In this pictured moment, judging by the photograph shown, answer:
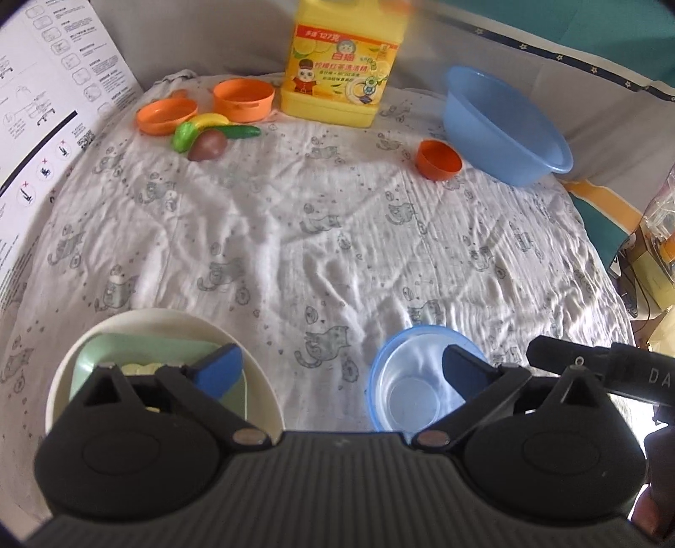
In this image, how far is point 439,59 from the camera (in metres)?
0.489

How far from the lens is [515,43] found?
0.408 meters

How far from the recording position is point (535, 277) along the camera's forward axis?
354 mm

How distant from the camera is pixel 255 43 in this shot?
45.0 centimetres

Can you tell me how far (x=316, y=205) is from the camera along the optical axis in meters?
0.334

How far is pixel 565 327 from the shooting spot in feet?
1.032

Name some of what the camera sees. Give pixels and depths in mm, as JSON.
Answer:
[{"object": "white cat-print cloth", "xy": [295, 235], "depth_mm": 302}]

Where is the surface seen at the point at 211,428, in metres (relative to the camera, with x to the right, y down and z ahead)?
(-0.030, 0.037, 0.063)

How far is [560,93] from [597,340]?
509 millimetres

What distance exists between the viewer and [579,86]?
1.413 feet

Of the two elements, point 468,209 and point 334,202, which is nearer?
point 334,202

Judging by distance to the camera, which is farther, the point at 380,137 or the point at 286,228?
the point at 380,137

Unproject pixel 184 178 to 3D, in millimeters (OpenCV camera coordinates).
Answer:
(-177, -105, 314)

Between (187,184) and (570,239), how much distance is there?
22.38 inches

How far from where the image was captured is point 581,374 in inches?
2.96

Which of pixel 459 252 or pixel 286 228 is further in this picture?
pixel 459 252

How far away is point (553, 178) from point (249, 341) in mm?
661

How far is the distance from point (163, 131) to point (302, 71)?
20.7 centimetres
